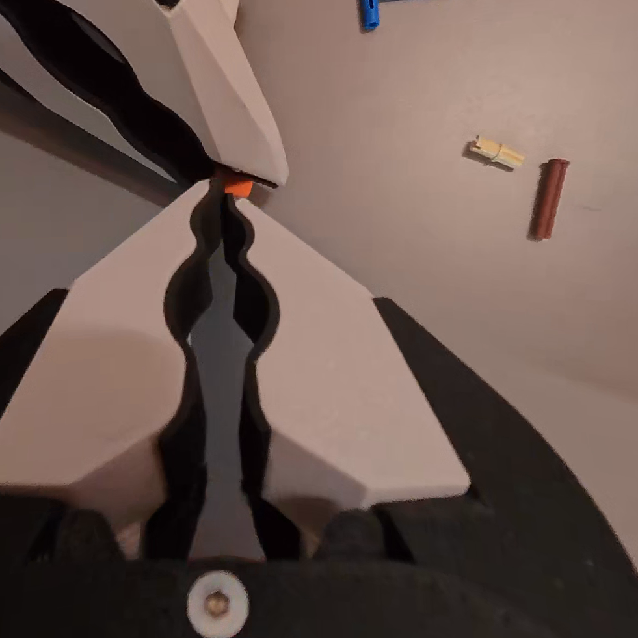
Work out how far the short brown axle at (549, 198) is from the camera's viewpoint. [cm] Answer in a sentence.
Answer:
The short brown axle at (549, 198) has a depth from the camera of 16.7 cm.
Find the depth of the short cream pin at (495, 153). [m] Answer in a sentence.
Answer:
The short cream pin at (495, 153) sits 0.165 m from the camera.
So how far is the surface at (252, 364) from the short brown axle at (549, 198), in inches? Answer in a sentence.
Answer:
The estimated distance from the short brown axle at (549, 198) to the surface at (252, 364) is 4.9 in.
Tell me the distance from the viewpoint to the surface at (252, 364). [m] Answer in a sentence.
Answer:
The camera sees the surface at (252, 364) at a depth of 0.082 m.
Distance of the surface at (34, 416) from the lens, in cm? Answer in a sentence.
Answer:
From where the picture was taken, the surface at (34, 416) is about 6.8 cm away.
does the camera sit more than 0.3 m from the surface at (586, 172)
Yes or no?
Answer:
no
